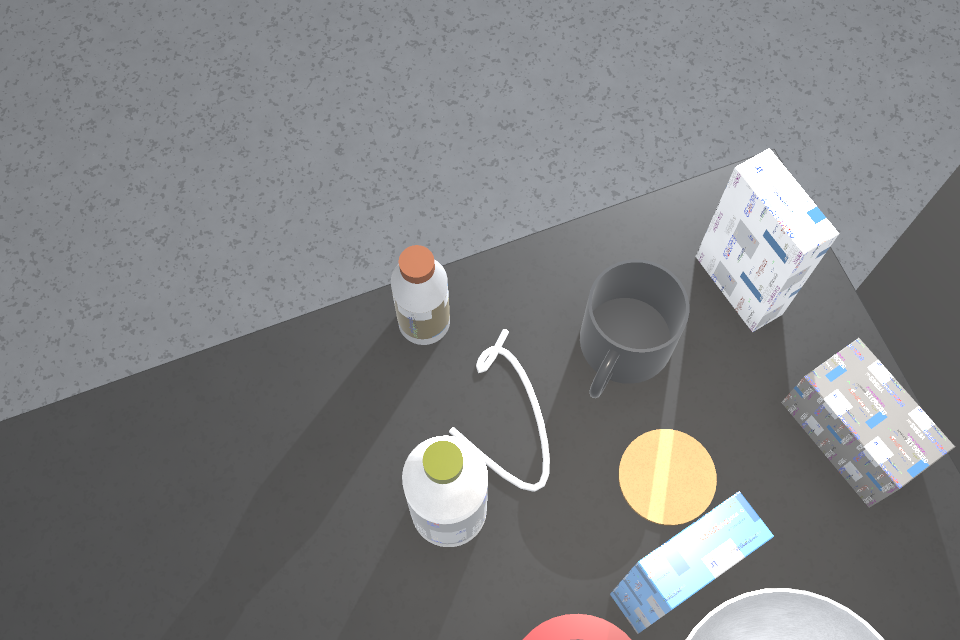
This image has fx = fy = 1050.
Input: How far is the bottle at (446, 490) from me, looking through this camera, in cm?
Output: 79.5 cm
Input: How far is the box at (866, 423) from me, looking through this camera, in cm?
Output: 89.1 cm
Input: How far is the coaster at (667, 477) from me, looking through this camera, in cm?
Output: 94.6 cm
